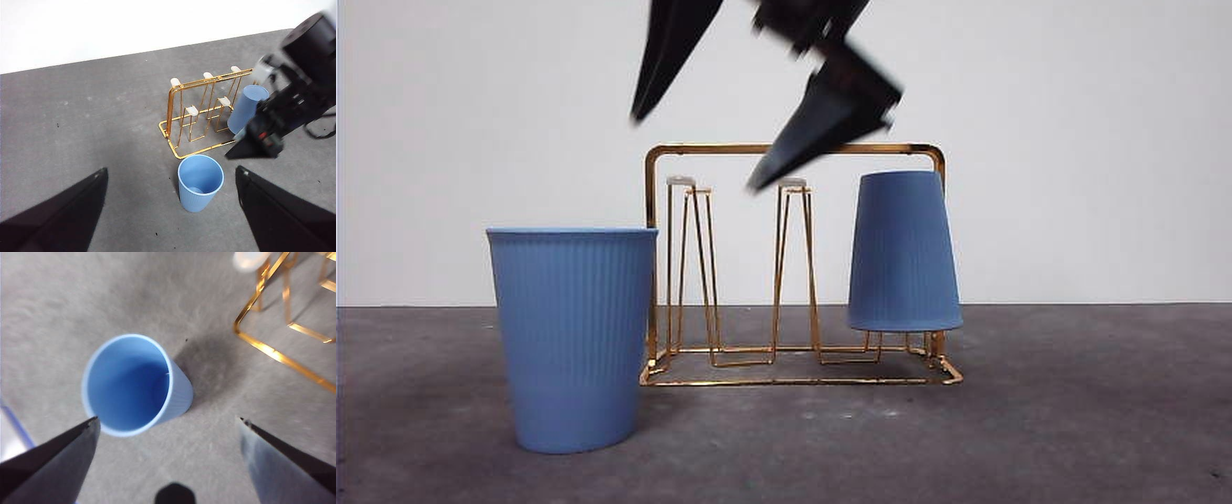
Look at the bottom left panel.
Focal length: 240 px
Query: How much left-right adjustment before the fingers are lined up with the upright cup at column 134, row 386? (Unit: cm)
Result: 4.4 cm to the left
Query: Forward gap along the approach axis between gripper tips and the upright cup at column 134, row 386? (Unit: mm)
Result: 141 mm
